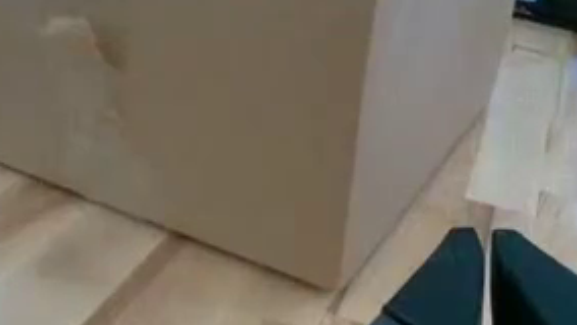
What's the z-distance of the surface at (x=185, y=265) from the camera?
Answer: 31.1 cm from the camera.
How far back from the lens is the surface at (x=47, y=303)?
Answer: Approximately 29.0 cm.
Determine the additional camera distance of the surface at (x=165, y=246) over the surface at (x=498, y=289).
Answer: Something like 23.4 cm.
Order the surface at (x=533, y=57) and the surface at (x=423, y=82) by distance to the camera: which is closest?
Answer: The surface at (x=423, y=82), by the look of it.
